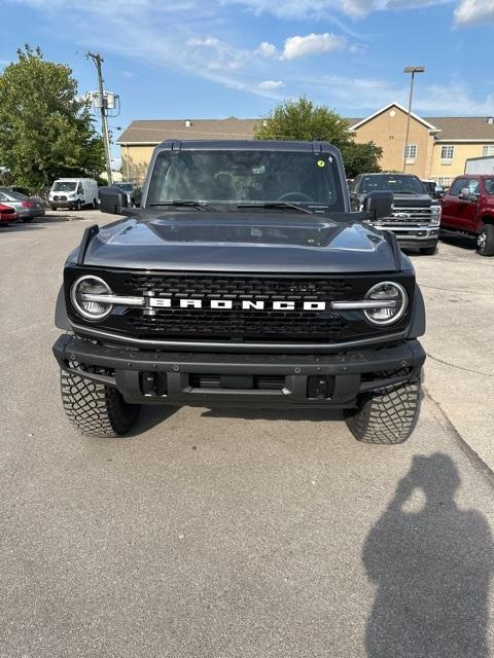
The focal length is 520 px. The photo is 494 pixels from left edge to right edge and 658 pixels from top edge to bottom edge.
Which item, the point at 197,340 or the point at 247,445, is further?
the point at 247,445

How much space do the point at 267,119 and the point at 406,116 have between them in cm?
2065

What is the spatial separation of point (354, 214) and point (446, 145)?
193 feet

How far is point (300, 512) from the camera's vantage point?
8.88 feet

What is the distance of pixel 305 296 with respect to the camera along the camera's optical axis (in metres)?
2.52

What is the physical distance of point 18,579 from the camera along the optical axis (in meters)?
2.22

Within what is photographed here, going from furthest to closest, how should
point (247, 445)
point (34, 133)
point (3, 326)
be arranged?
point (34, 133) > point (3, 326) > point (247, 445)

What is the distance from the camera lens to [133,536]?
2514 millimetres

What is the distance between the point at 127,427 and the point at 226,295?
146cm

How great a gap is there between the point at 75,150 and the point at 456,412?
1415 inches

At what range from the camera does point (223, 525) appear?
102 inches

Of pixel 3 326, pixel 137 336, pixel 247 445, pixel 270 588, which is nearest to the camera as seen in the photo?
pixel 270 588

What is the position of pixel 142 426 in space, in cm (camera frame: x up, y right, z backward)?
(-68, -73, -361)

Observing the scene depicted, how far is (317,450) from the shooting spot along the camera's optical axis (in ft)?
10.8

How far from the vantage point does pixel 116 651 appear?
6.21 ft

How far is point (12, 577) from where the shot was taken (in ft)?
7.33

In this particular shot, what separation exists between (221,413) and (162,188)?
71.4 inches

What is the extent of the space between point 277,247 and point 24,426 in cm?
226

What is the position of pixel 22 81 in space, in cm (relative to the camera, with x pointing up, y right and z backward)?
(1609, -1462, -3350)

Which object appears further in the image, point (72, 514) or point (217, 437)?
point (217, 437)

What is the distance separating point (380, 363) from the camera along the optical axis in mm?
2568

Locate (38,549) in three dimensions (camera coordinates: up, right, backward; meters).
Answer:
(-1.03, -0.97, -2.41)

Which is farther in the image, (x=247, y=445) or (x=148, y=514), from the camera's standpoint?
(x=247, y=445)
